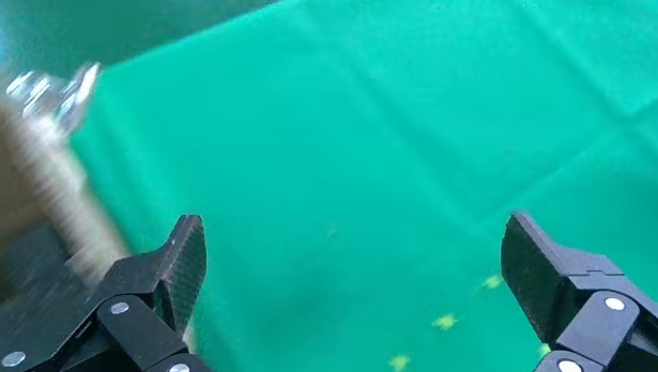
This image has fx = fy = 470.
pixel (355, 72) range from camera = 505 millimeters.
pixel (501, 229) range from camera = 482 millimeters.
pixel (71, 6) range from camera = 452 millimeters.
